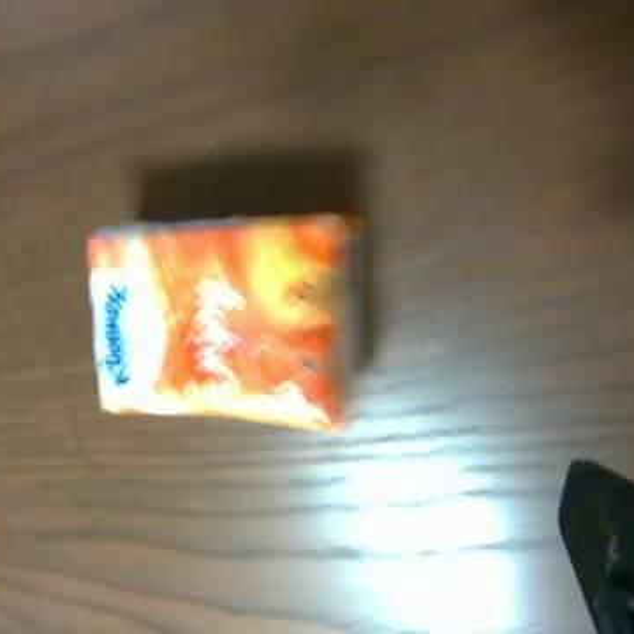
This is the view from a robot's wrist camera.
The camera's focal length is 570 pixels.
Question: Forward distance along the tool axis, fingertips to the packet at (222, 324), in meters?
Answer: 0.063 m.

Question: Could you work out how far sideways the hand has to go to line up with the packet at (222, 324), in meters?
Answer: Left 0.009 m.

